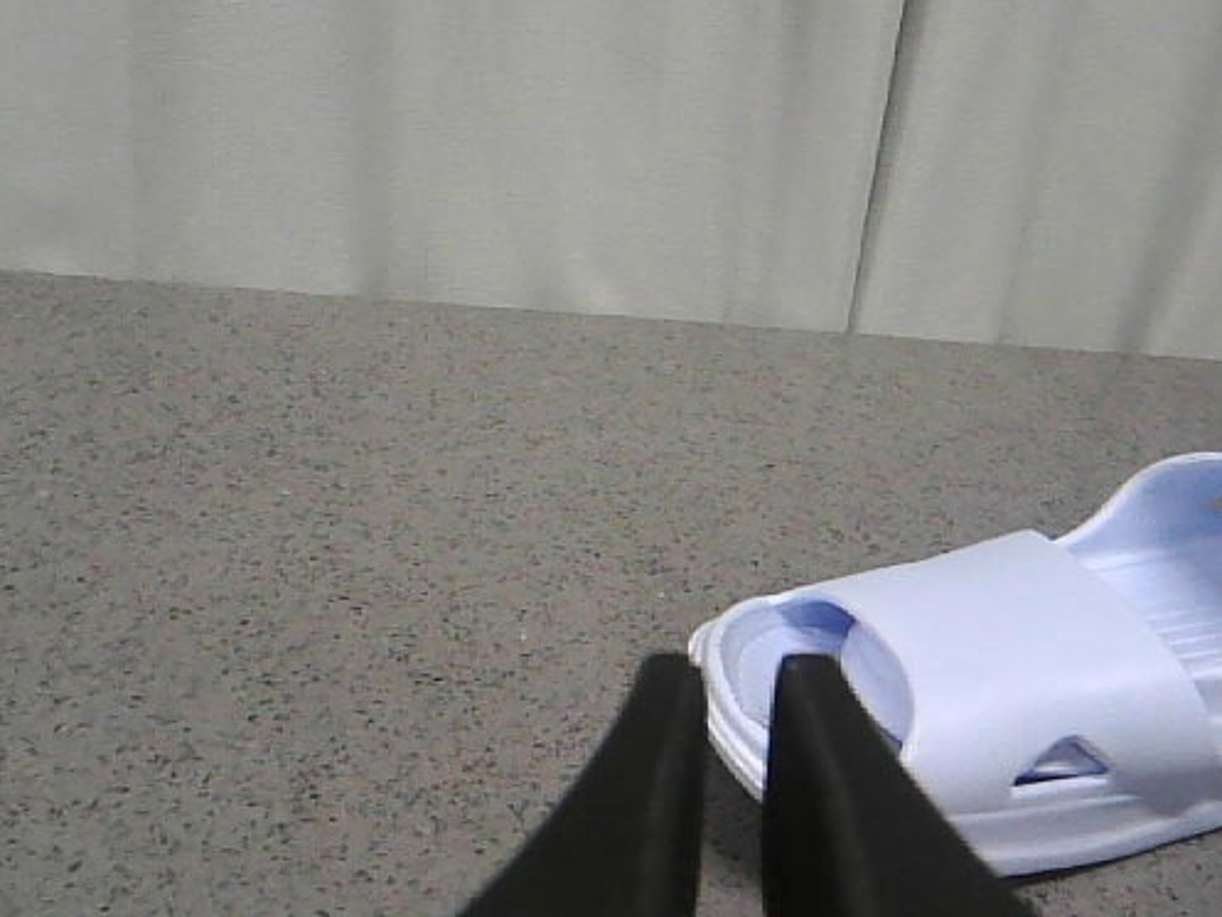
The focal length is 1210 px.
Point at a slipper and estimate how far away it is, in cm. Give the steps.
Position in the image: (1193, 665)
Edges: (1089, 521), (1182, 837)
Size in the image = √((1182 − 1089)² + (837 − 521)²) = 329 px
Real size ≈ 9.9 cm
Depth = focal length × real size / size in the image = 1210 × 9.9 / 329 = 36.4 cm
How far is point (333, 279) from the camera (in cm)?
59.8
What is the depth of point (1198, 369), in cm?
72.5
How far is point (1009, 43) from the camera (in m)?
0.62
